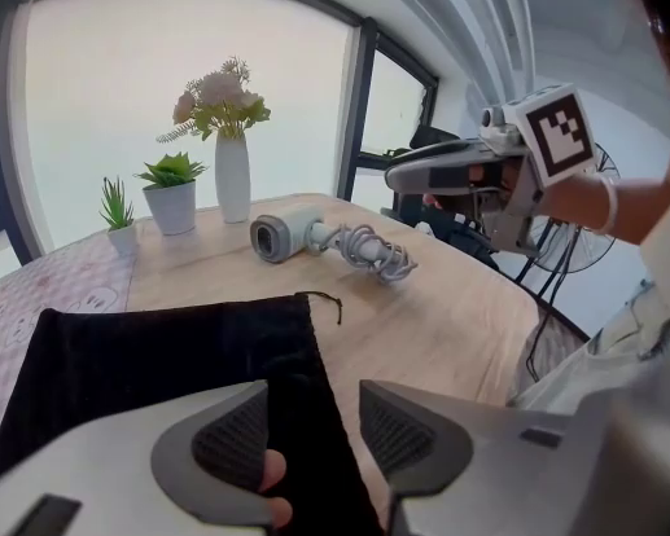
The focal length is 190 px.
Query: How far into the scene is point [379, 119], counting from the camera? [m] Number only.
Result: 1.203
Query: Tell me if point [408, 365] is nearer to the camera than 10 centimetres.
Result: No
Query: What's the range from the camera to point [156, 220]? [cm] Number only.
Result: 29.5
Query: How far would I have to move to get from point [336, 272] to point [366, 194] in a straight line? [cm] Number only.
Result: 133.1
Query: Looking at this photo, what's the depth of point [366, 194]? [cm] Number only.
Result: 146.7
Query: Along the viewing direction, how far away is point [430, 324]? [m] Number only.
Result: 0.228
